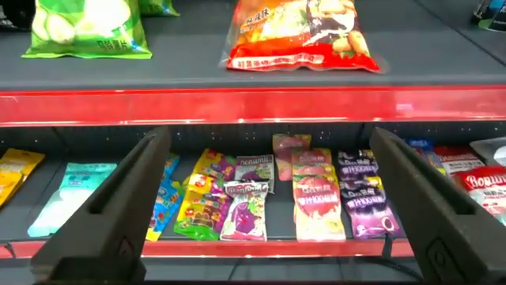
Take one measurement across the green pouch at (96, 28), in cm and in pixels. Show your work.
Physical size ~ 13.4 cm
Edge pixels: (33, 28), (143, 29)
Apparent size = sqrt((143 - 33)**2 + (29 - 28)**2) = 110 px
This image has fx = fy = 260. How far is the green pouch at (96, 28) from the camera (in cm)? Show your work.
Depth = focal length * physical size / apparent size = 260 * 13.4 / 110 = 31.7 cm
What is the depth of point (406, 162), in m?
0.100
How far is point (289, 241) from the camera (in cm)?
58.7
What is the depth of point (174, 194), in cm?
65.9
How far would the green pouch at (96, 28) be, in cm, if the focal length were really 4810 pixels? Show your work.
Depth = focal length * physical size / apparent size = 4810 * 13.4 / 110 = 585.9 cm
